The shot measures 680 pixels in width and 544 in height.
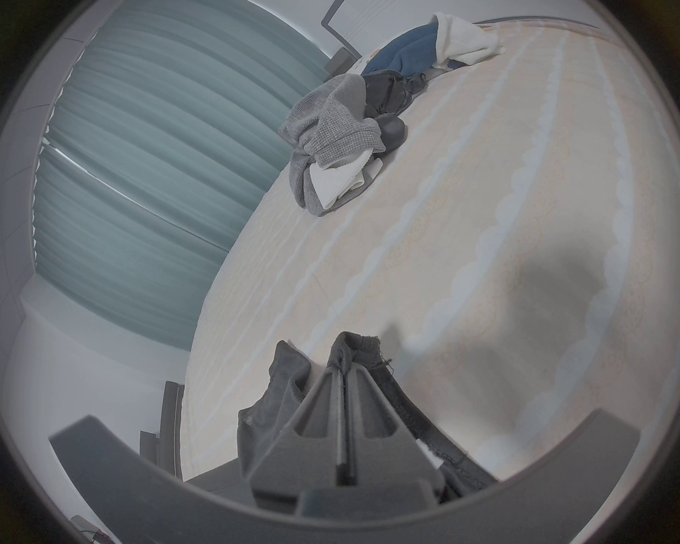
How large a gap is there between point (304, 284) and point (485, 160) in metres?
0.231

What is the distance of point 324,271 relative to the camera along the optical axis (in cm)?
20.9

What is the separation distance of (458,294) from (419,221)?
0.071 m

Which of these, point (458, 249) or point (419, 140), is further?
point (419, 140)

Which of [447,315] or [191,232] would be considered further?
[191,232]

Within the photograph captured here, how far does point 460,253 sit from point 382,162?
0.177m

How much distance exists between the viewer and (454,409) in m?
0.074

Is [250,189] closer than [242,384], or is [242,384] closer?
[242,384]

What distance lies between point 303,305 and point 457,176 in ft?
0.673

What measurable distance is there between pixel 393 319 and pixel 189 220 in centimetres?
166.2

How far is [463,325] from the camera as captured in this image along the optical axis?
0.300 ft

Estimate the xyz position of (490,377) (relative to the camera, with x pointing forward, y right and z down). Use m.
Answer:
(0.070, 0.078, 0.054)

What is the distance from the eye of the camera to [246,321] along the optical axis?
1.117ft

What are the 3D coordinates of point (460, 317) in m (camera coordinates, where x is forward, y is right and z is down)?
(0.095, 0.071, 0.026)

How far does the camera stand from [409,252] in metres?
0.139

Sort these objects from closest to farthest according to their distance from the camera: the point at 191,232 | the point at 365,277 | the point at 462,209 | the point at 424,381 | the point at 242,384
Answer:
the point at 424,381 < the point at 462,209 < the point at 365,277 < the point at 242,384 < the point at 191,232

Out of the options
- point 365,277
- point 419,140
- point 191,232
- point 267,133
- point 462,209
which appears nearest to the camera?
point 462,209

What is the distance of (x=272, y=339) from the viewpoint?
0.234 m

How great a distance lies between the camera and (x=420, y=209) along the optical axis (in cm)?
14.8

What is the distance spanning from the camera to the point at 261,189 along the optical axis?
50.37 inches

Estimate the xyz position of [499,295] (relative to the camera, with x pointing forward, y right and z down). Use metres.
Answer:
(0.082, 0.090, 0.013)

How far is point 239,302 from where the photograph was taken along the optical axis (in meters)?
0.438

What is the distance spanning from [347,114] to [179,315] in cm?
229.9
